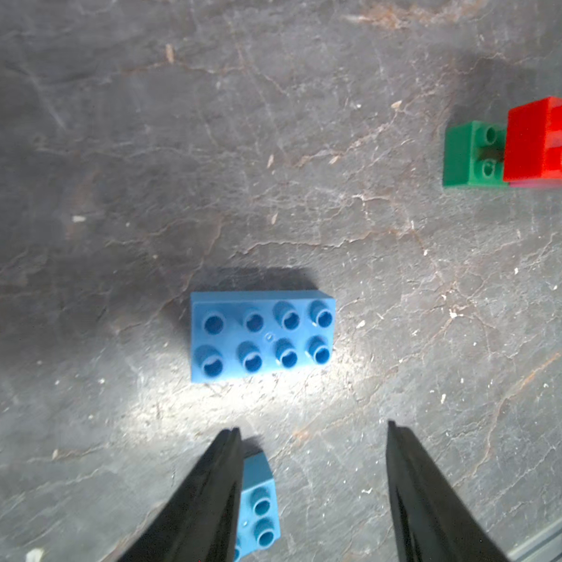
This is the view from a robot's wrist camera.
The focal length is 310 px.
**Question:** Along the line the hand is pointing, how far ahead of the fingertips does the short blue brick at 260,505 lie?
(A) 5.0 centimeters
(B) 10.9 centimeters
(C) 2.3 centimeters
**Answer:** (C)

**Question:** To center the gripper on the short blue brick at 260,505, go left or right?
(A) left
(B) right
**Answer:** (A)

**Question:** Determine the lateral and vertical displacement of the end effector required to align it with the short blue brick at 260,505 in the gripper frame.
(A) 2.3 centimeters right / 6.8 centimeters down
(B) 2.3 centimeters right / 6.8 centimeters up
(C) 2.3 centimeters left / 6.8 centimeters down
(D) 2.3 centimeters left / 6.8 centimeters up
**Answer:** (C)

